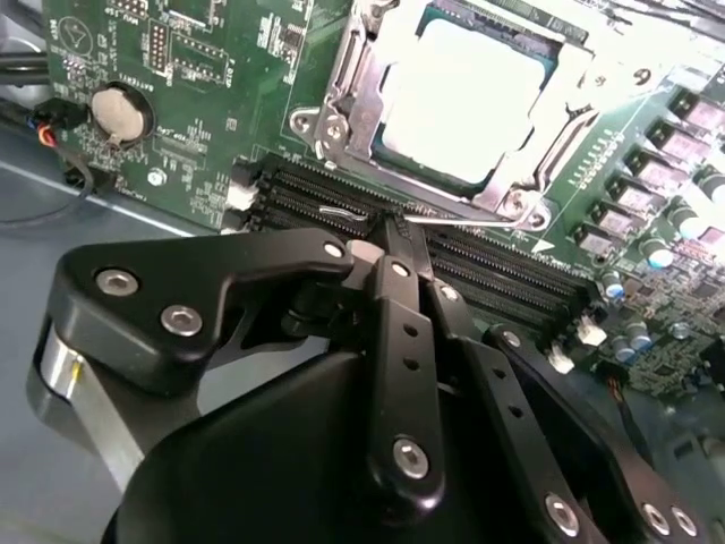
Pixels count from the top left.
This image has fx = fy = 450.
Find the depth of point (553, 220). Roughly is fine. 0.17 meters
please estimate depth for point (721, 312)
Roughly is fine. 0.18 meters
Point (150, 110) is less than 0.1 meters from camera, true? No
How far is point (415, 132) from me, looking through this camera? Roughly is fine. 0.15 meters
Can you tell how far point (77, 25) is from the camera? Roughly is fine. 0.15 meters
